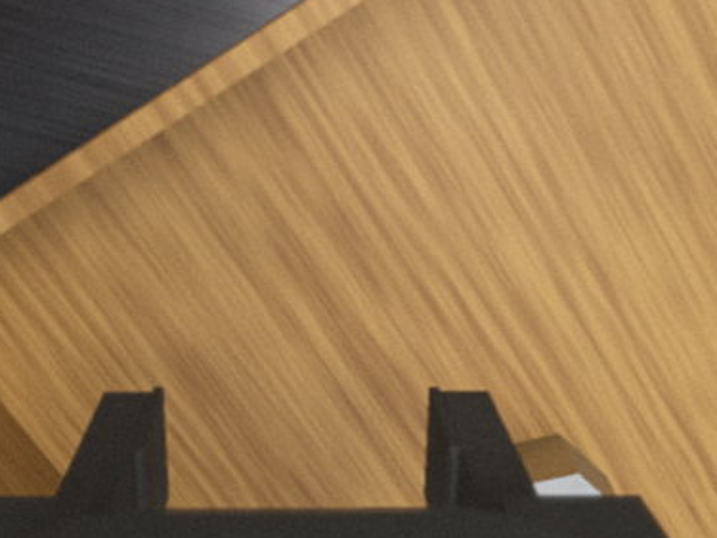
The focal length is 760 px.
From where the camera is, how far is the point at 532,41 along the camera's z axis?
17.1 cm

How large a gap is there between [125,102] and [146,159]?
1.5 cm

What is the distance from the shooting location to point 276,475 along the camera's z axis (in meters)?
0.21

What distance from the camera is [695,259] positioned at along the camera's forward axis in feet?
0.63

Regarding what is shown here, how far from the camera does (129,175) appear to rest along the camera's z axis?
180 mm

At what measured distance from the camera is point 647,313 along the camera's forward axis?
0.20 metres

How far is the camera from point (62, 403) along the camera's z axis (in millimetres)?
204

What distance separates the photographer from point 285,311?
19.5 cm

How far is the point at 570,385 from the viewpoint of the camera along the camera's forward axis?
204 mm

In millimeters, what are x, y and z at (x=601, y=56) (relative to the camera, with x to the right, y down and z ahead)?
(55, -48, 172)

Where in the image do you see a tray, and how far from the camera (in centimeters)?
(494, 215), 18.6 centimeters

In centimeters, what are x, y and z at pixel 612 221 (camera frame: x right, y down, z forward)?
(6.1, -1.2, 18.8)
